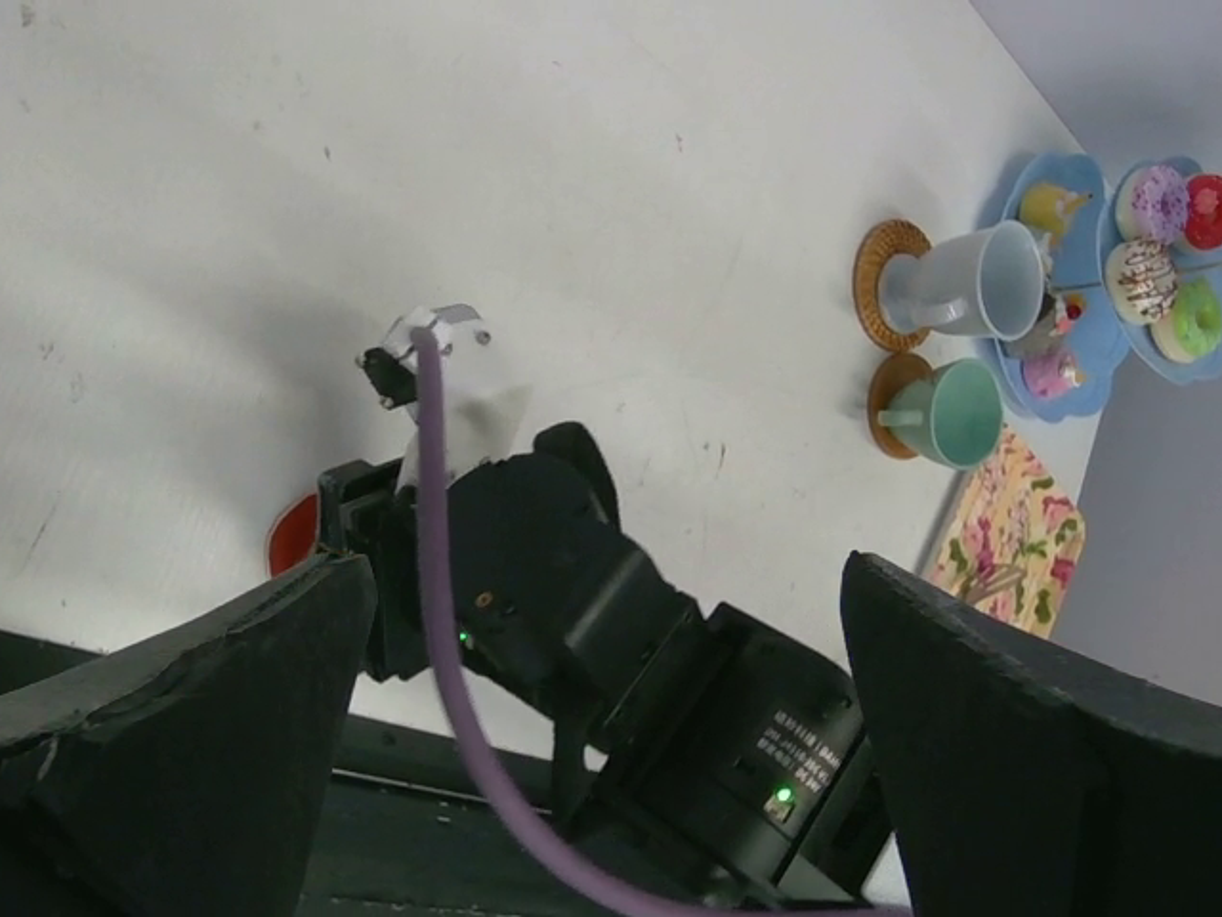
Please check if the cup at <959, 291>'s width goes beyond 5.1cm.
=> yes
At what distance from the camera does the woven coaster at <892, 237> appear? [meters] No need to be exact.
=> 0.67m
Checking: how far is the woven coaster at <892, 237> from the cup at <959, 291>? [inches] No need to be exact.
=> 4in
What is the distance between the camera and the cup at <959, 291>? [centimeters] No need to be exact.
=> 59cm
